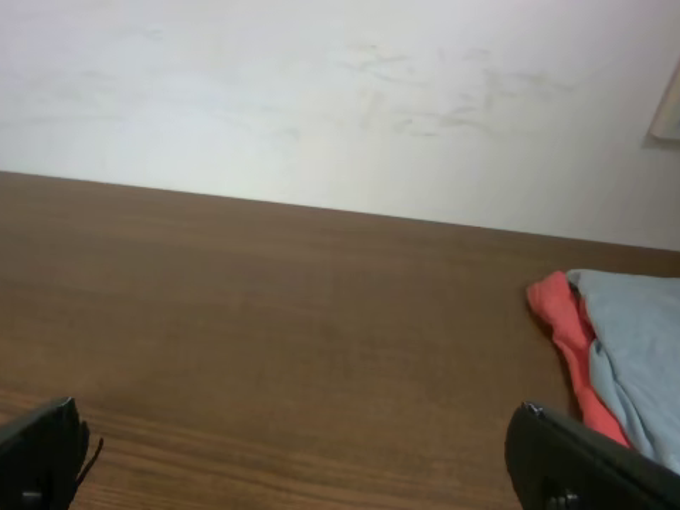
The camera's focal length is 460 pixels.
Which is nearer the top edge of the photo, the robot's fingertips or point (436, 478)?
the robot's fingertips
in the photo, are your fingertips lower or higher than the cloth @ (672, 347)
lower
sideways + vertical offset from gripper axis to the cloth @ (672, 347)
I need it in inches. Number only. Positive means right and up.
11.5, -5.6
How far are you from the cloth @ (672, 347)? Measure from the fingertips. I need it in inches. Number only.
15.5
